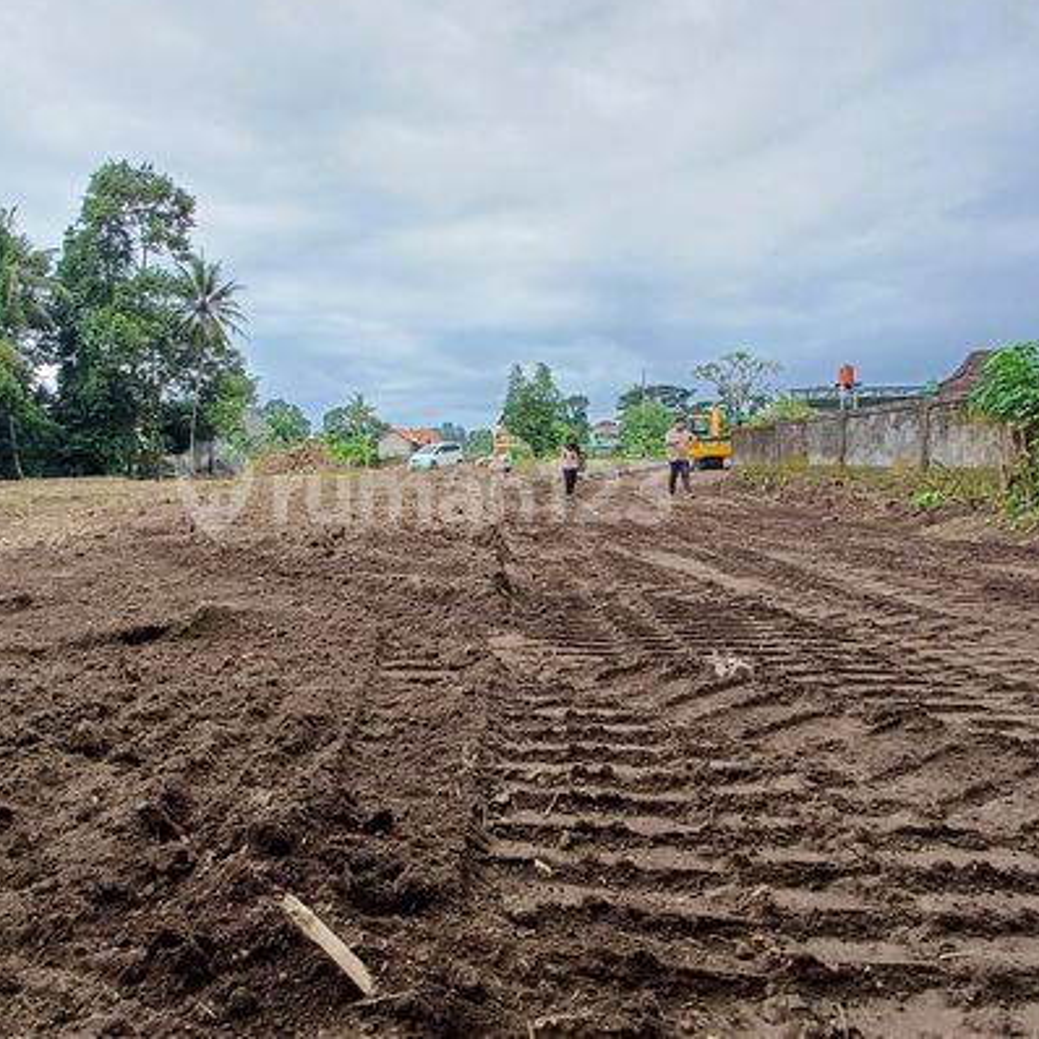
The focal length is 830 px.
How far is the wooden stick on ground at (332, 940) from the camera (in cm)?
187.6
